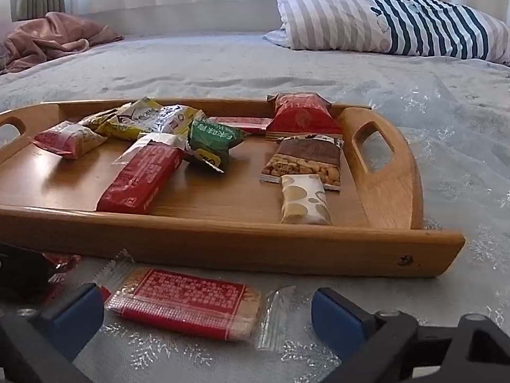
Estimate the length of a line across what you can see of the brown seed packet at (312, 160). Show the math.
True size ≈ 4.8 cm
Edges: (273, 155), (339, 164)
Apparent size = √((339 - 273)² + (164 - 155)²) = 67 px
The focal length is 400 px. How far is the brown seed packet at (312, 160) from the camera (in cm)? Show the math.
Depth = focal length · true size / apparent size = 400 · 4.8 / 67 = 28.7 cm
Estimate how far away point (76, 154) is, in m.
0.306
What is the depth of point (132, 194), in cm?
22.3
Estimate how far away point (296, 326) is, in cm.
15.7
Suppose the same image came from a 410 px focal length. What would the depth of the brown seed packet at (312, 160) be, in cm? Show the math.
Depth = focal length · true size / apparent size = 410 · 4.8 / 67 = 29.4 cm
